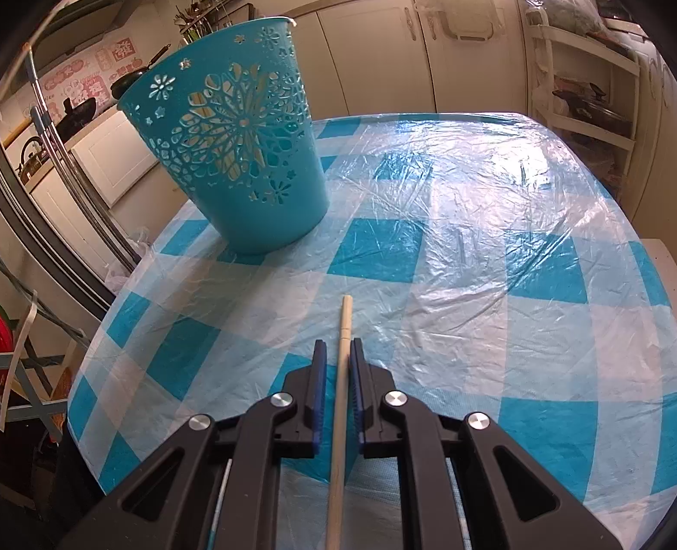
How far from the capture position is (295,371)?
0.099 metres

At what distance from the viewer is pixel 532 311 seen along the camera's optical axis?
111 millimetres

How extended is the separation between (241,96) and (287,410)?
150mm

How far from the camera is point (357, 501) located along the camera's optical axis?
0.259ft

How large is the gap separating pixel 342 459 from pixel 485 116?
1.275 ft

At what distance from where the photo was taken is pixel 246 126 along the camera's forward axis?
0.417 ft

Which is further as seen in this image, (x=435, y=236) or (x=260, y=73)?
(x=435, y=236)

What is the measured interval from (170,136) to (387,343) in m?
0.168

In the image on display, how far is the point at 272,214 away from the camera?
177mm

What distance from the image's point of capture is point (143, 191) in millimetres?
893

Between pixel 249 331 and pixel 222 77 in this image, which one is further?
pixel 249 331

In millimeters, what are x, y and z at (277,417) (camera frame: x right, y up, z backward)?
(-19, -43, -71)

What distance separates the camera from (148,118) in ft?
0.341

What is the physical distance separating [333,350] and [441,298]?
6.4 cm

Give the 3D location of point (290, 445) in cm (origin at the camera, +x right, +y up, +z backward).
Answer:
(-1.4, -5.0, -6.5)

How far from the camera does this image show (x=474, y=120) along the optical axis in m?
0.267

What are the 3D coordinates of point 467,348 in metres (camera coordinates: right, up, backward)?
(0.061, -0.035, -0.112)

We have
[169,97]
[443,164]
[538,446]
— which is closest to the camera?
[538,446]

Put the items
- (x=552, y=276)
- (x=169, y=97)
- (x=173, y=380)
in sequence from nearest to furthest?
1. (x=169, y=97)
2. (x=552, y=276)
3. (x=173, y=380)

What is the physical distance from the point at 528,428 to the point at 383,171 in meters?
0.229

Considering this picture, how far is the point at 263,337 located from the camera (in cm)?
14.9

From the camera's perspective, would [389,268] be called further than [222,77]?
Yes

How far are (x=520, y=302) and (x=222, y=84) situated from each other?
0.644 feet
